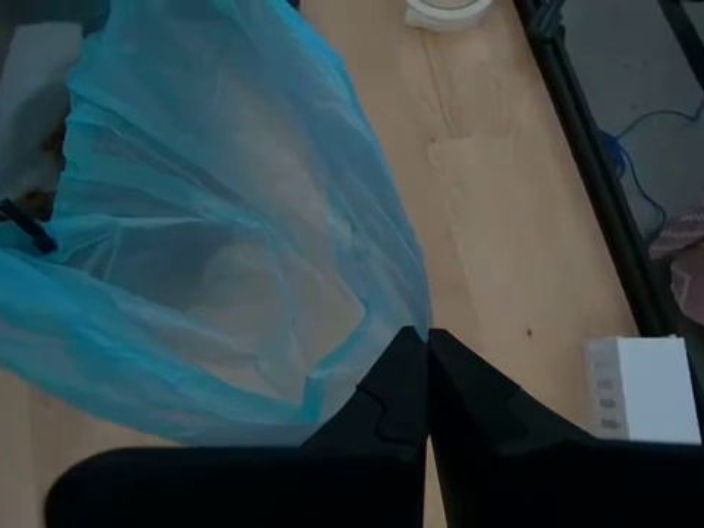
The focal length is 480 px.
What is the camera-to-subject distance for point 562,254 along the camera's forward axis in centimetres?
39.3

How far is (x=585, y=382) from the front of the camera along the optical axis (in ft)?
1.196

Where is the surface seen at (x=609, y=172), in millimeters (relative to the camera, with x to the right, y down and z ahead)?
(219, -78, 395)

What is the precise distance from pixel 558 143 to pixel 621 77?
1.144 meters

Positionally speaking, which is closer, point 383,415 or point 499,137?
point 383,415

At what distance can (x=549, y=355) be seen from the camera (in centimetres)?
37.1

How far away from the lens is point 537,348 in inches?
14.66

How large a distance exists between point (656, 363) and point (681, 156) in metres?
1.213

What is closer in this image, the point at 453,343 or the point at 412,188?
the point at 453,343

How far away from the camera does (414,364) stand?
82 mm

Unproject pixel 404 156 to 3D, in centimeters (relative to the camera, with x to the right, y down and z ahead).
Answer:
(4.6, -9.4, 41.6)

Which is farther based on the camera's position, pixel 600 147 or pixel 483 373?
pixel 600 147

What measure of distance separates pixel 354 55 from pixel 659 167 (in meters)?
1.149

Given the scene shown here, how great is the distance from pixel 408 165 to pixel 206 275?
0.744ft

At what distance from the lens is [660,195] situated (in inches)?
48.05

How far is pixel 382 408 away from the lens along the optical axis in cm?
6.7

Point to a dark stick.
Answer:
[27, 226]

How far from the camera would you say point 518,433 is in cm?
5.9
